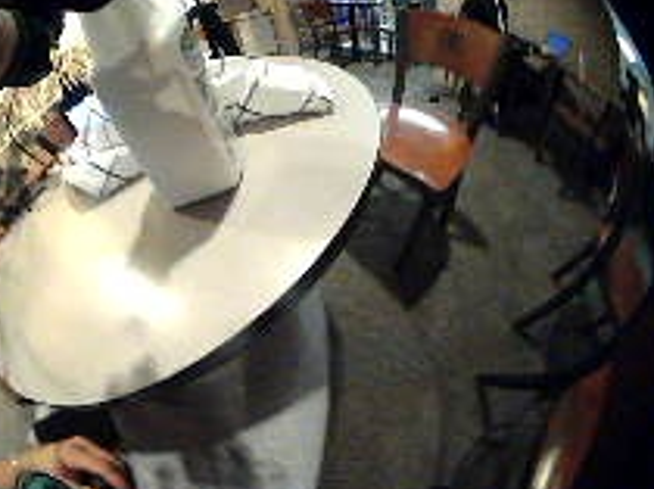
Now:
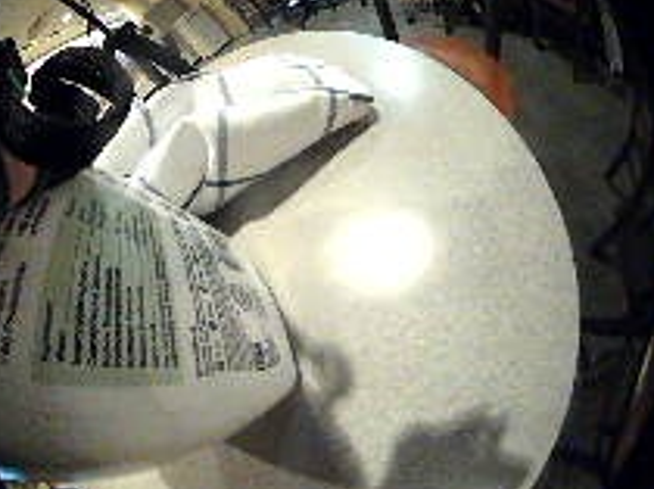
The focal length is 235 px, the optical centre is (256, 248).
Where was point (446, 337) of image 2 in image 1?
[313, 151]
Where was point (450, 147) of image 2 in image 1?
[345, 111]
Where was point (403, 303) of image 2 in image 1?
[300, 142]
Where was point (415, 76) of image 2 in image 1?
[352, 91]
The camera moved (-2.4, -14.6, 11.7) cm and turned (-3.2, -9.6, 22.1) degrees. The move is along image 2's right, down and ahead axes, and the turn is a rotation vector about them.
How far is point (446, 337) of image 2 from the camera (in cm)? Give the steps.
Same point in image 1: (313, 151)
Lens distortion: too large to triangulate
Estimated depth ≈ 6.5 cm
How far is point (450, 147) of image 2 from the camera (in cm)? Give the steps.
Same point in image 1: (345, 111)
Lens distortion: too large to triangulate
Estimated depth ≈ 8.3 cm
